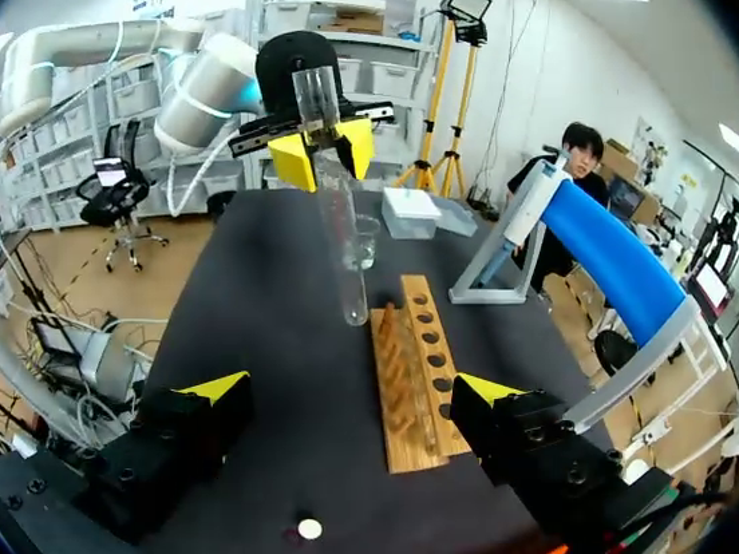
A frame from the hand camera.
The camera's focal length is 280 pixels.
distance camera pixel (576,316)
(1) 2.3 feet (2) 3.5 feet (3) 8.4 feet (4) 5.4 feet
4
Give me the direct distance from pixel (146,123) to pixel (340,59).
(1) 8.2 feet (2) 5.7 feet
2
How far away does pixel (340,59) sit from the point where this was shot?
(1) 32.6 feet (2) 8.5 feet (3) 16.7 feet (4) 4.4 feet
4
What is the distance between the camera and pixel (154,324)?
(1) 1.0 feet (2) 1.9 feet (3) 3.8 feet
3
